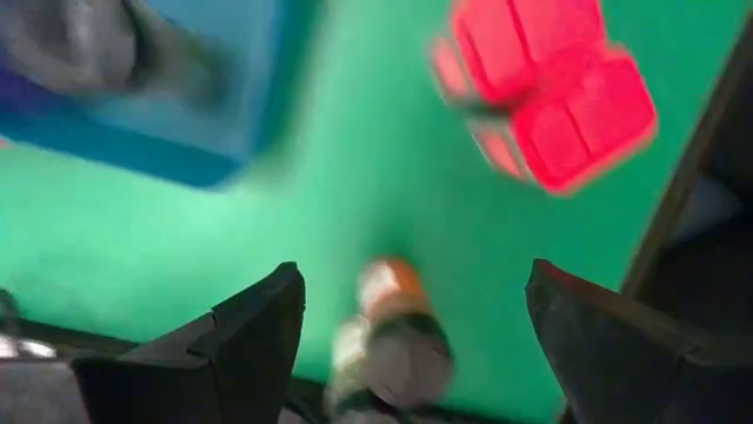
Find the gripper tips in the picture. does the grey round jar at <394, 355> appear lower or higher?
Lower

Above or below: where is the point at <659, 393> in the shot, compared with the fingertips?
Below

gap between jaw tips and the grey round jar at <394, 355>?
About 9.7 cm

